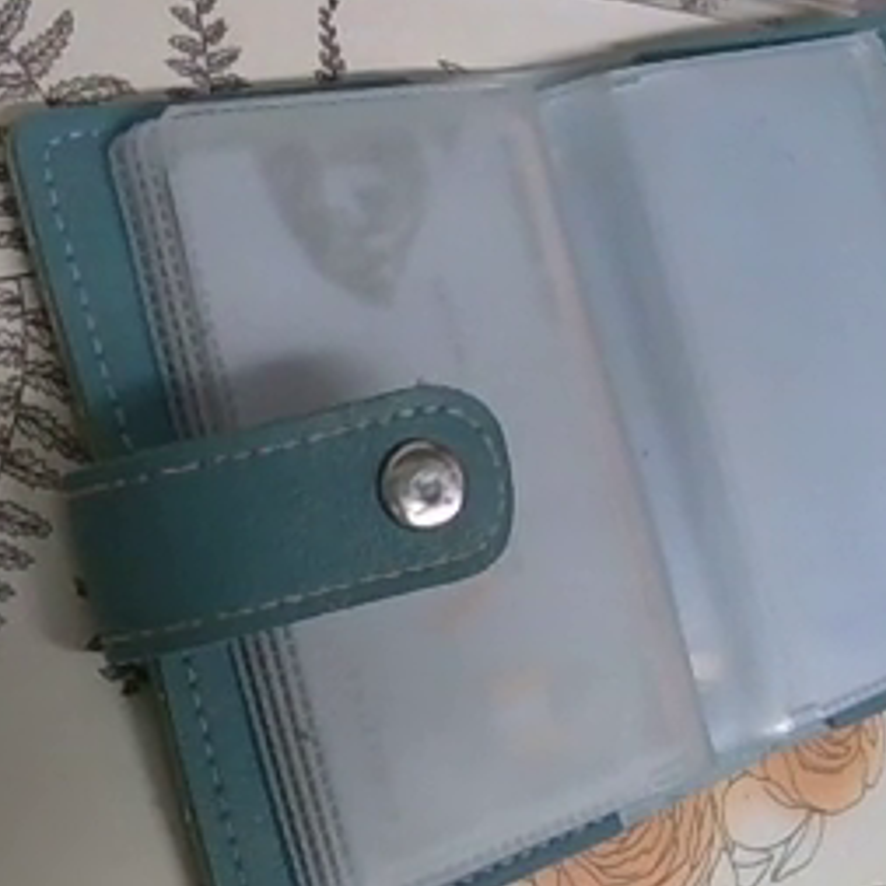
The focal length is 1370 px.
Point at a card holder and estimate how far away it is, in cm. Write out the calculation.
Position in the image: (548, 523)
Opposite edges: (439, 80), (647, 814)
Span in the image = √((647 - 439)² + (814 - 80)²) = 763 px
Actual span ≈ 9.8 cm
Depth = focal length · actual span / span in the image = 1370 · 9.8 / 763 = 17.6 cm
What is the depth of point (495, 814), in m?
0.161
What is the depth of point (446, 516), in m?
0.147
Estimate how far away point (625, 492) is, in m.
0.179
